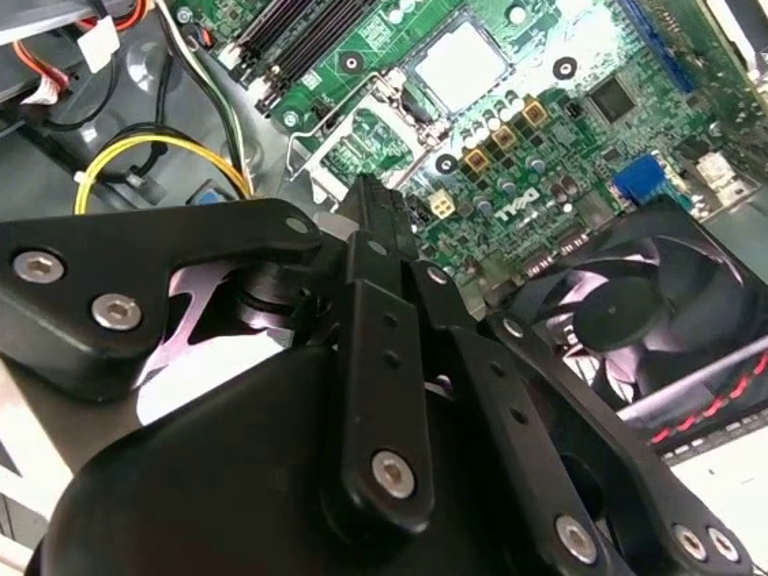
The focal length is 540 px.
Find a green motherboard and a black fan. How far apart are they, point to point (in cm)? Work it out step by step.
Green motherboard: pixel (493, 66), depth ≈ 26.5 cm
Black fan: pixel (651, 302), depth ≈ 21.0 cm
Offset across the image ≈ 12.1 cm
Depth offset = 26.5 - 21.0 = 5.5 cm
Straight-line distance = sqrt(offset across the image^2 + depth offset^2) = sqrt(12.1^2 + 5.5^2) = 13.3 cm
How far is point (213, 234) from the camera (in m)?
0.099
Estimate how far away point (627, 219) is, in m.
0.247
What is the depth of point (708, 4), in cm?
18.7
